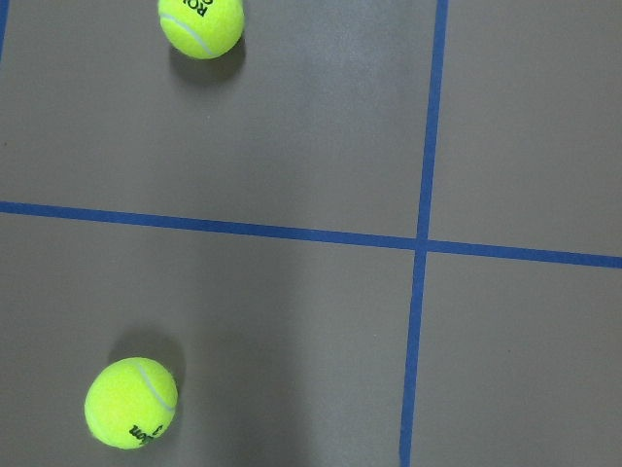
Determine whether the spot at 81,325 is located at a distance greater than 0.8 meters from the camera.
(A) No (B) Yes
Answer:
(A)
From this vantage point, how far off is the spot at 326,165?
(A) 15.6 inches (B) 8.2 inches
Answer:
(A)
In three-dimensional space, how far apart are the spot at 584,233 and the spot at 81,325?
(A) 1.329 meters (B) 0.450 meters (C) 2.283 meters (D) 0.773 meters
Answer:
(B)
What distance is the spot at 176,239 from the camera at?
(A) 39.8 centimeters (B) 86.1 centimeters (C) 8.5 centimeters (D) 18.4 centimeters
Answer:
(A)
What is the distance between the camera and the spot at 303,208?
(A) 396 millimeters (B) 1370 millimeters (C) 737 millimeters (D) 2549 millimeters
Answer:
(A)
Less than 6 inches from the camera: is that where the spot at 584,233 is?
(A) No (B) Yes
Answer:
(A)
